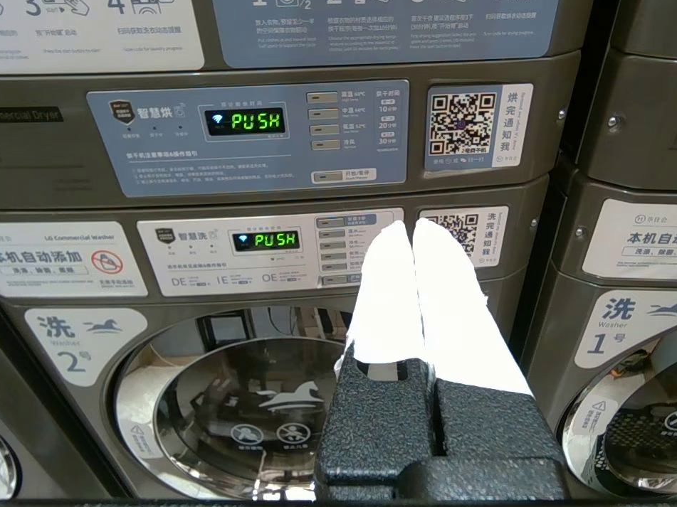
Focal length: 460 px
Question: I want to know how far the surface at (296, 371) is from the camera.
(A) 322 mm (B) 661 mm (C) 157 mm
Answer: (B) 661 mm

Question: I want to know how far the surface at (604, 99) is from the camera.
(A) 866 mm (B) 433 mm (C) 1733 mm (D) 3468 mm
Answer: (B) 433 mm

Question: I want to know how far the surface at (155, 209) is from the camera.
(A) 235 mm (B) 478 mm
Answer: (B) 478 mm

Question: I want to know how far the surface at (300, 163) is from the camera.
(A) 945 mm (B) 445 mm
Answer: (B) 445 mm

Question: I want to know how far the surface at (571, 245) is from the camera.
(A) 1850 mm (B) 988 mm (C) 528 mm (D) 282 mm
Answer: (C) 528 mm

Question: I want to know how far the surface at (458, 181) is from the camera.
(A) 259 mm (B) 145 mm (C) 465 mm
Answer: (C) 465 mm

